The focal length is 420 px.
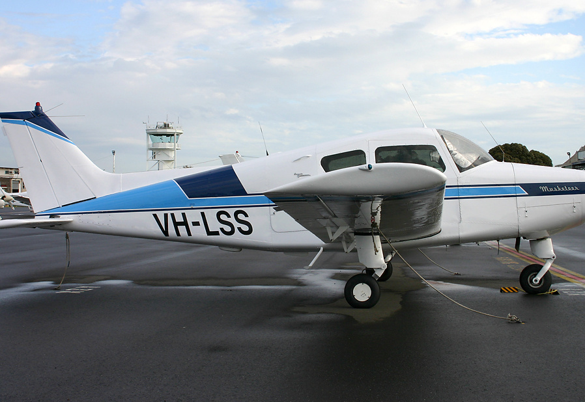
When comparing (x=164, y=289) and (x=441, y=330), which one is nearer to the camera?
(x=441, y=330)

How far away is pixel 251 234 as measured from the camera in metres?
6.31

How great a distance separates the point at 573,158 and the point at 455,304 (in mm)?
70483

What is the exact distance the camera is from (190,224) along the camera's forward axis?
6.43 m

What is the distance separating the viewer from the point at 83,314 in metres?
5.64

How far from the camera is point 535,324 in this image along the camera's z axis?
15.8 ft

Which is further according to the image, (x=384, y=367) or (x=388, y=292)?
(x=388, y=292)

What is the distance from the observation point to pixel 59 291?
7147 millimetres

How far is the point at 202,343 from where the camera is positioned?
14.5 ft

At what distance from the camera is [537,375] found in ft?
11.4

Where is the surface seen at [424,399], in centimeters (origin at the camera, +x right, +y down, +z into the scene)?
(94, 142, 304)

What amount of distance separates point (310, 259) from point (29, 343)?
7247 mm

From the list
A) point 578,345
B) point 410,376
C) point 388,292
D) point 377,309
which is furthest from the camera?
point 388,292

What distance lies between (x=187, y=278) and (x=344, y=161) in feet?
13.7

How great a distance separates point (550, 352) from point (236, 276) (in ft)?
18.6

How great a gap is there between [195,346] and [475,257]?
27.9 feet

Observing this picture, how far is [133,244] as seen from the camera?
15.2m

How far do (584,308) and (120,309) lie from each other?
20.3 ft

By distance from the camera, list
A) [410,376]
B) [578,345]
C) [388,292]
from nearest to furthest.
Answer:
[410,376] < [578,345] < [388,292]

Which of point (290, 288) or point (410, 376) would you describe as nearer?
point (410, 376)

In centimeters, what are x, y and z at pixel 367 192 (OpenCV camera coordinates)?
(72, -8, 406)

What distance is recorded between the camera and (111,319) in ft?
17.7

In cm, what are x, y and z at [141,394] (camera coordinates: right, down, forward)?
(-115, 147, 321)
